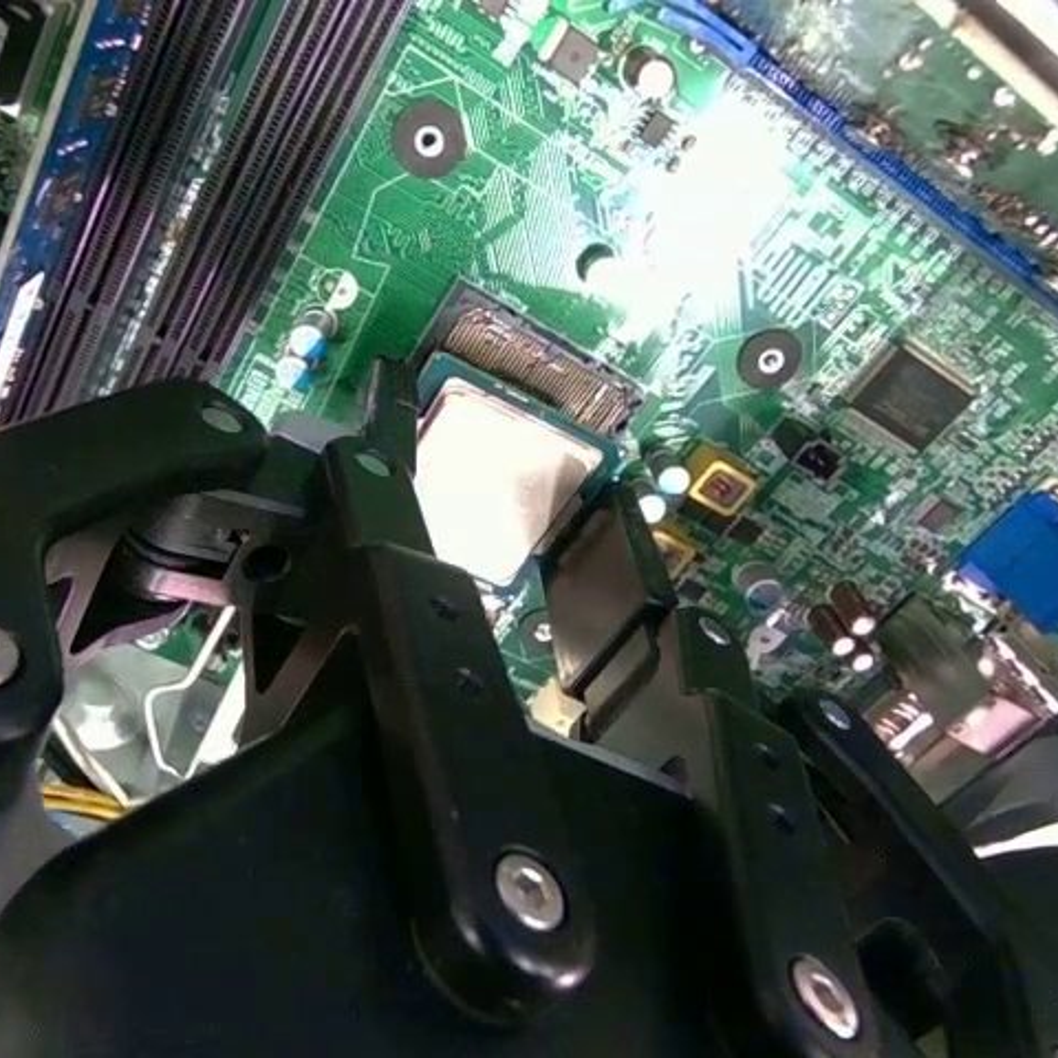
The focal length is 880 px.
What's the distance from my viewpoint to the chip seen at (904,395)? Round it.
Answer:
0.17m
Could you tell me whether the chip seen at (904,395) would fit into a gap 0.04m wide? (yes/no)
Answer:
Yes
